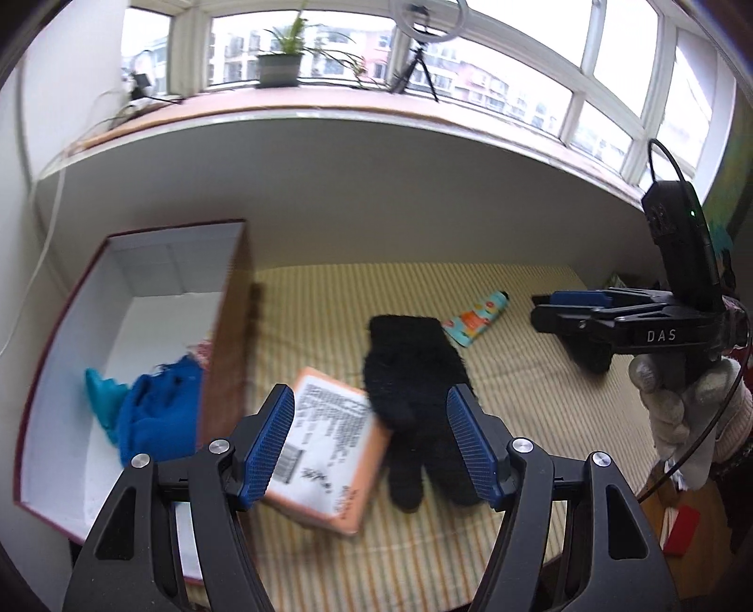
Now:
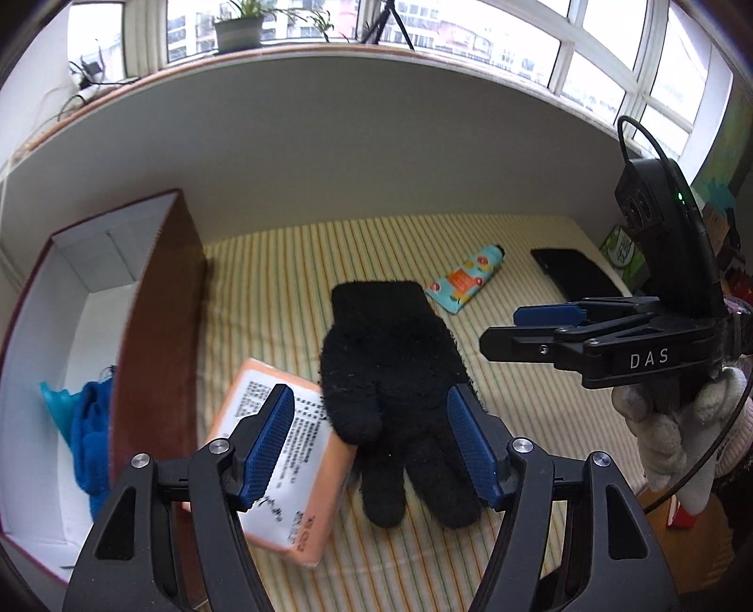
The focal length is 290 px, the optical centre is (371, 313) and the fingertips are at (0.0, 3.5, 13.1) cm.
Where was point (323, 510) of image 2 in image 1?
[365, 485]
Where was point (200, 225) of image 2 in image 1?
[254, 253]
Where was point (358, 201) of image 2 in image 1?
[390, 247]
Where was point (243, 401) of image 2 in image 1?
[302, 399]
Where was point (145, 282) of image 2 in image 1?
[228, 293]
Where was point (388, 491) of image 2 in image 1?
[410, 480]
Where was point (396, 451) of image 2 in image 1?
[417, 448]
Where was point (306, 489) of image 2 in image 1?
[352, 468]
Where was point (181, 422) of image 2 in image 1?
[236, 416]
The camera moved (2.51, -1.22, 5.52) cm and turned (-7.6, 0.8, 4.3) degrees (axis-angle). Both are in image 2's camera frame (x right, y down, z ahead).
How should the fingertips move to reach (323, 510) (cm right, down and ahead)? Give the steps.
In image 1: (365, 485)
Lens distortion: too large to triangulate
Depth ≈ 12.3 cm
Right of the camera ≈ -2.5 cm
Down from the camera ≈ 10.1 cm
Offset = (right, down, depth) − fingertips = (-2.5, 10.1, 12.3) − (0.0, 3.5, 13.1) = (-2.5, 6.6, -0.8) cm
Between the fingers? no
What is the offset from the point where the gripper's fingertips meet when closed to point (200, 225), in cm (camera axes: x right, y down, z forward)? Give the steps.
In image 1: (254, 253)
Lens distortion: too large to triangulate
Depth ≈ 26.3 cm
Right of the camera ≈ -18.4 cm
Down from the camera ≈ -9.5 cm
Offset = (right, down, depth) − fingertips = (-18.4, -9.5, 26.3) − (0.0, 3.5, 13.1) = (-18.4, -13.0, 13.2) cm
Between the fingers? no
